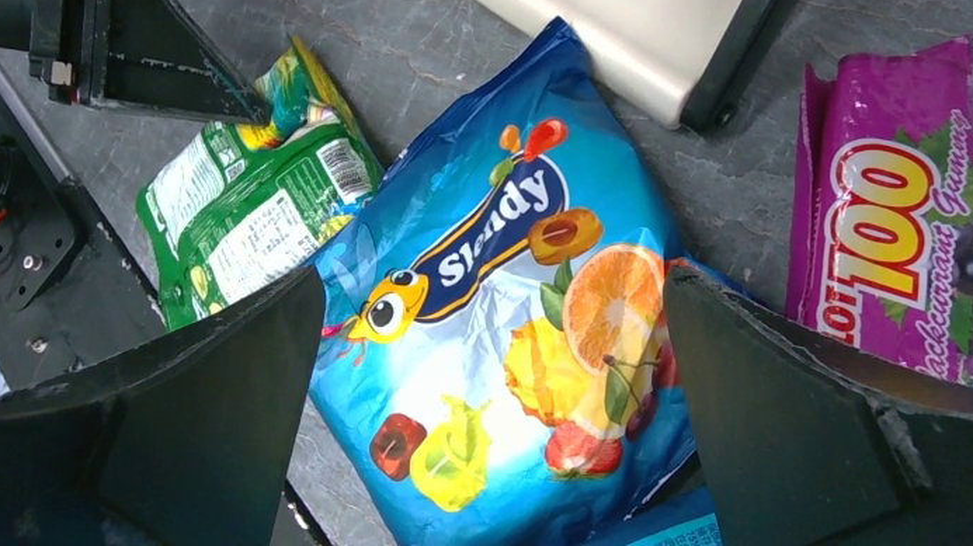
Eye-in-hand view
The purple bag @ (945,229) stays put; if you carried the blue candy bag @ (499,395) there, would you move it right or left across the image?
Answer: Right
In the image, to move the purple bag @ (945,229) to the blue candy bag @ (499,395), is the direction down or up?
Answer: Down
